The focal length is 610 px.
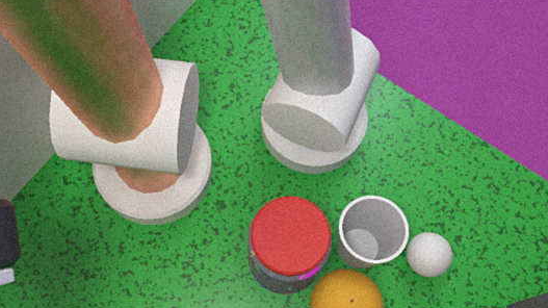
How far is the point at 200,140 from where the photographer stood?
68.9 centimetres

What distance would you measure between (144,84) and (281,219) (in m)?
0.20

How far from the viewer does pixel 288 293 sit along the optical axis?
657 mm

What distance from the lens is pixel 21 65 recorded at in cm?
56.3

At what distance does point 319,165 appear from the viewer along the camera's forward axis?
0.69 metres

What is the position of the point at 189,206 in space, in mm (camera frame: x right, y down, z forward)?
(-95, 59, 674)

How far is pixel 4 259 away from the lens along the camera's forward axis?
0.875ft

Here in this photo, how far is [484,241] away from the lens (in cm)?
69.6

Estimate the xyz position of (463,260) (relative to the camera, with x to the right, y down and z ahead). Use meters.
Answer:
(0.208, 0.118, 0.688)

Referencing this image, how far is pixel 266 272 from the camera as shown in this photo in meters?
0.57

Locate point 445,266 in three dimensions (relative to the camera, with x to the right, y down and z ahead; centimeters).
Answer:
(17.8, 11.8, 64.7)

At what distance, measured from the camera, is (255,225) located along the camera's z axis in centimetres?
57.2

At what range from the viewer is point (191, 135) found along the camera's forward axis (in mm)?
590
